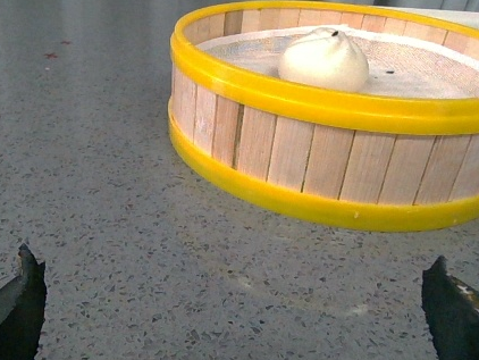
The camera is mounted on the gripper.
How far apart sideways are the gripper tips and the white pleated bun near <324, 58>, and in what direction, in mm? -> Right by 75 millimeters
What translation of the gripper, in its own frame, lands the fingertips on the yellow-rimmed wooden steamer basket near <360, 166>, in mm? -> Right by 69 millimeters, down by 24 millimeters, forward by 105 millimeters
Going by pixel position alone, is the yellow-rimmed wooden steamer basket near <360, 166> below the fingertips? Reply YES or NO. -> NO
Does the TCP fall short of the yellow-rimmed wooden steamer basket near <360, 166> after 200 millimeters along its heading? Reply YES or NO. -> NO
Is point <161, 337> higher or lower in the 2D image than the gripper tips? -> Lower
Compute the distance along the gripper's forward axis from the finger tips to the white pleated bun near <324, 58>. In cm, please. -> 20.5 centimeters
